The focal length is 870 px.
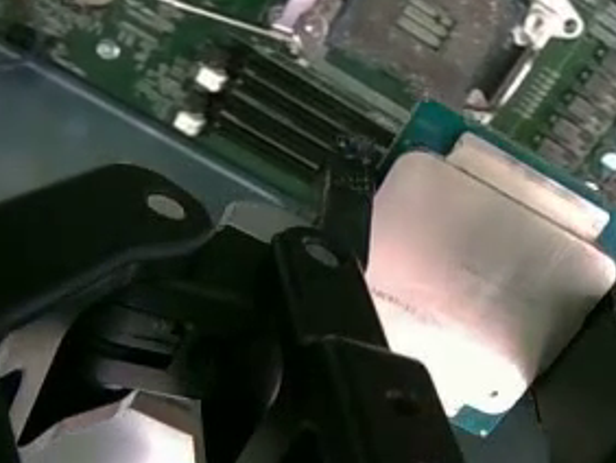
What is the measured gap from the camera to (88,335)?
0.331 ft

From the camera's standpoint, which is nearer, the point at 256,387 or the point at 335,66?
the point at 256,387

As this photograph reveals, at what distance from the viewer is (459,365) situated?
0.15 m

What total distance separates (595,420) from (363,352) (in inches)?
2.26

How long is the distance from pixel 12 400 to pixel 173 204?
0.104ft

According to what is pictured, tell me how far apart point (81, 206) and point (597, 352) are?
83 mm

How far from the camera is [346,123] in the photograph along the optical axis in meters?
0.35

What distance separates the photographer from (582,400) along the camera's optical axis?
5.32 inches

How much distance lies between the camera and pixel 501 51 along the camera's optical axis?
33.4cm

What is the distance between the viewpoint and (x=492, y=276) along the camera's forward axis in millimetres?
142

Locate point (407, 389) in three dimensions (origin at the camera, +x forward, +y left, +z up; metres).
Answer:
(0.087, -0.010, -0.016)

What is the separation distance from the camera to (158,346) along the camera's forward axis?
0.10 meters

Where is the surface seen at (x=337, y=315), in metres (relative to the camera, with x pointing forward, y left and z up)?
(0.098, -0.003, -0.010)

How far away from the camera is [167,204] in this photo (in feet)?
0.36

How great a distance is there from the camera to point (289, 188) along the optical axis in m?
0.37

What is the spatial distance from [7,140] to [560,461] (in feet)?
0.80

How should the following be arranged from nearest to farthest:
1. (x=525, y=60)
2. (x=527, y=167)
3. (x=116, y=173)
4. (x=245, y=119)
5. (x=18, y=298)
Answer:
1. (x=18, y=298)
2. (x=116, y=173)
3. (x=527, y=167)
4. (x=525, y=60)
5. (x=245, y=119)

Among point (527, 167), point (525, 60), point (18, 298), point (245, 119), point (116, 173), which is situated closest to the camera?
point (18, 298)

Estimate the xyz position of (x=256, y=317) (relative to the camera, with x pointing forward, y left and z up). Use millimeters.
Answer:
(106, 6, -11)

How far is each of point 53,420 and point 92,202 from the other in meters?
0.03

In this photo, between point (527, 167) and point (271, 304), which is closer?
point (271, 304)

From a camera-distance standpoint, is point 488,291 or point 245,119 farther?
point 245,119

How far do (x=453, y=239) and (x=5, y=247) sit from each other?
0.237ft
